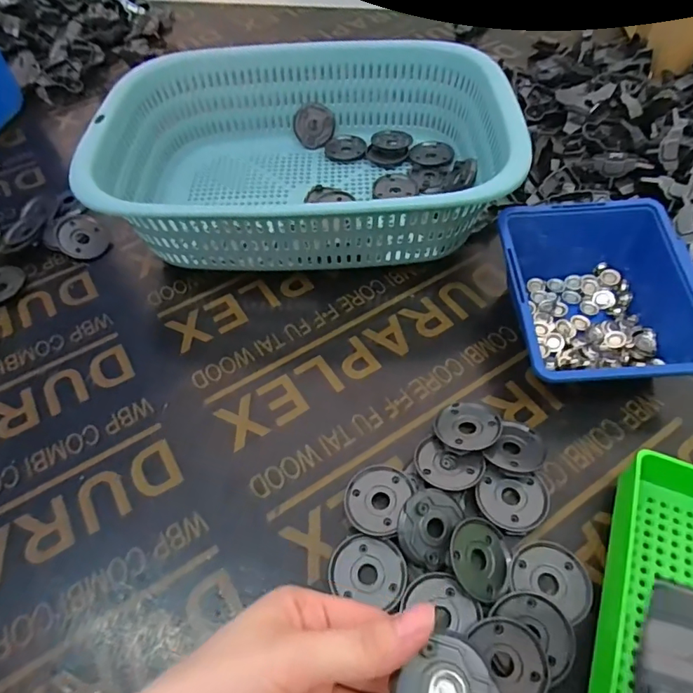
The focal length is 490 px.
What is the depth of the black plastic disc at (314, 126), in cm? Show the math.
Edge pixels: (314, 103), (314, 150)
Physical size ~ 4.9 cm
Apparent size = 150 - 103 = 47 px
Depth = focal length * physical size / apparent size = 490 * 4.9 / 47 = 51.1 cm
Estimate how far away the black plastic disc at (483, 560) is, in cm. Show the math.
Edge pixels: (480, 517), (480, 603)
Physical size ~ 4.7 cm
Apparent size = 603 - 517 = 86 px
Depth = focal length * physical size / apparent size = 490 * 4.7 / 86 = 26.8 cm
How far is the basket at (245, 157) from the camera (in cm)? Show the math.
Edge pixels: (70, 163), (531, 149)
Physical size ~ 41.4 cm
Apparent size = sqrt((531 - 70)**2 + (163 - 149)**2) = 461 px
Depth = focal length * physical size / apparent size = 490 * 41.4 / 461 = 44.0 cm
